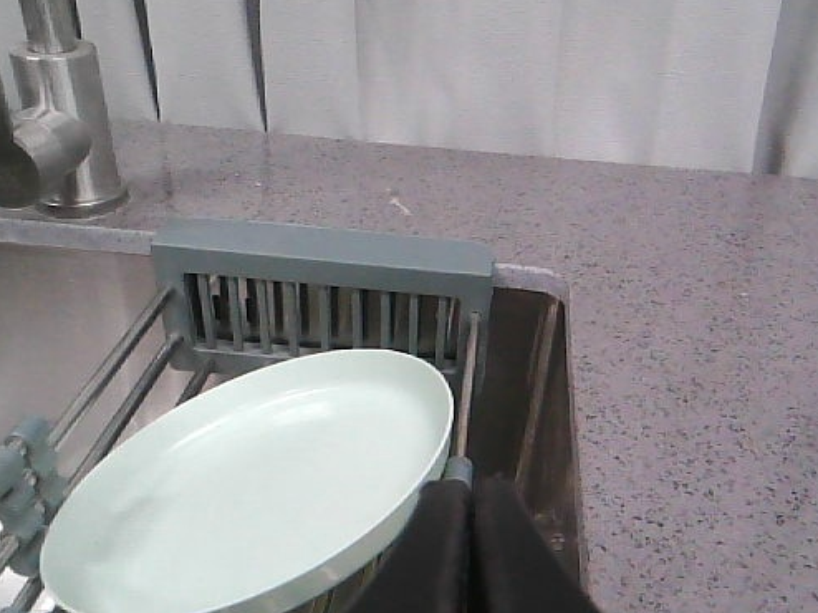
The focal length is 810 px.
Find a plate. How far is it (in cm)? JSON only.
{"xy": [257, 494], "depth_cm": 37.9}
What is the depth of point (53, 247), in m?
0.49
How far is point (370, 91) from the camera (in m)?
0.62
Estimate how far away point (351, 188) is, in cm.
56.0
